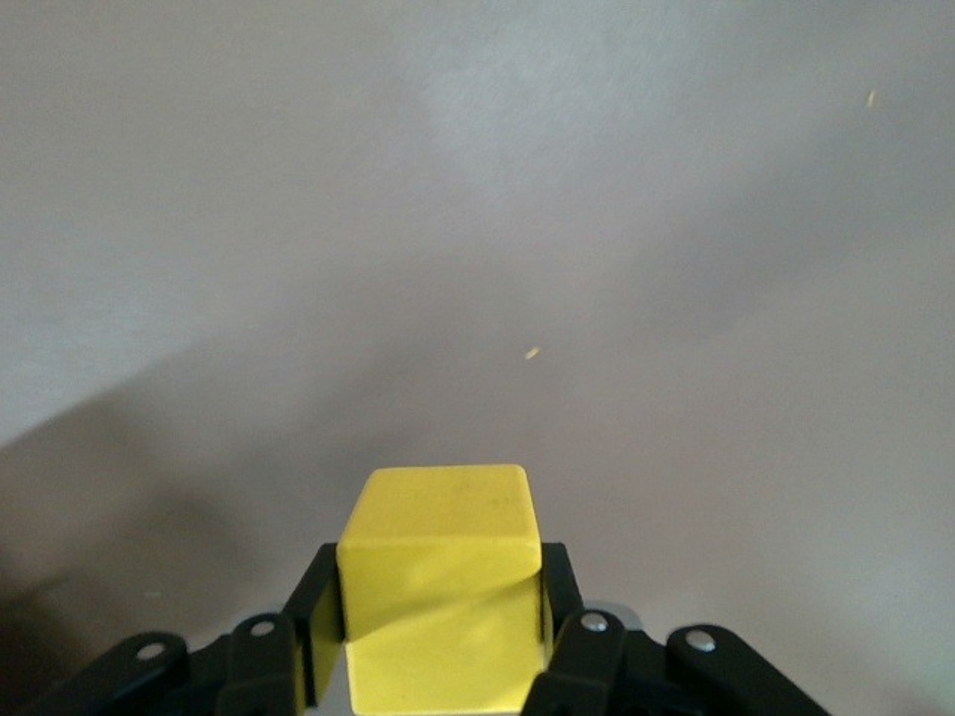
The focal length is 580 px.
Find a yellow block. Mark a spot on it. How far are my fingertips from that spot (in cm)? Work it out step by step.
Where the fingertips would meet: at (443, 570), depth ≈ 16.4 cm
Yellow block: at (443, 589), depth ≈ 13.7 cm
Forward = object depth − fingertip depth = 13.7 − 16.4 = -2.7 cm
Right of the fingertips ≈ 0.2 cm
Down from the fingertips ≈ -0.5 cm
Distance = √(forward² + right² + down²) = √((-2.7)² + 0.2² + (-0.5)²) = 2.8 cm
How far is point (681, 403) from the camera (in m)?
0.377
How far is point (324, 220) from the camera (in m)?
0.335
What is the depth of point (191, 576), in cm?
39.4
